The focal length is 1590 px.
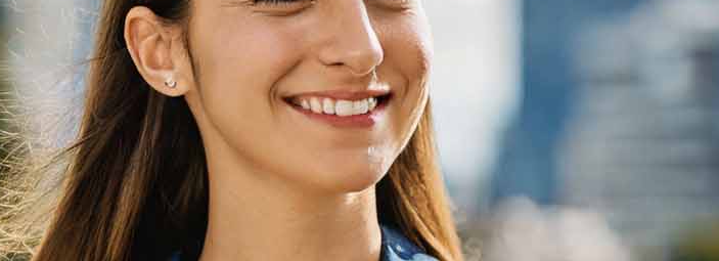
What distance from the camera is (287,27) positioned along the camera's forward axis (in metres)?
1.79

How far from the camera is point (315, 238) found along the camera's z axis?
194 centimetres

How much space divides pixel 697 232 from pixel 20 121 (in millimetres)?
57230

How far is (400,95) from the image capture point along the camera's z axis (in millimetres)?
1811

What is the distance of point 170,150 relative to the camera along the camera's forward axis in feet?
6.93

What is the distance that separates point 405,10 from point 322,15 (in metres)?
0.11

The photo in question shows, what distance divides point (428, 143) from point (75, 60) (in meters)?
0.50

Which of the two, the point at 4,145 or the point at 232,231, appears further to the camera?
the point at 4,145

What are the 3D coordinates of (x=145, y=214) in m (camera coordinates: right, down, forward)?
(-0.28, 0.11, 2.13)

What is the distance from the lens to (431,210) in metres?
2.08

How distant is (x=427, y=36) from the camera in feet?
6.03

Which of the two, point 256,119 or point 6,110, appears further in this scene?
point 6,110

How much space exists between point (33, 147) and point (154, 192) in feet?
0.75

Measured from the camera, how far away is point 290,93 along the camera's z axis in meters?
1.79

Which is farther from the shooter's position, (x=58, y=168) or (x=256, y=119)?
(x=58, y=168)

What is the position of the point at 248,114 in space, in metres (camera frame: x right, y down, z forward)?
(-0.13, -0.02, 1.84)

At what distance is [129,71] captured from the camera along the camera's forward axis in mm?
2056

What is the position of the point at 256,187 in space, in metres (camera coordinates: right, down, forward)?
(-0.13, 0.07, 1.95)

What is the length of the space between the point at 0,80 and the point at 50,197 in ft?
1.03

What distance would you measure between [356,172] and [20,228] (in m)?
0.63

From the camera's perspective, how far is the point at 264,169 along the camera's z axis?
1.92 meters
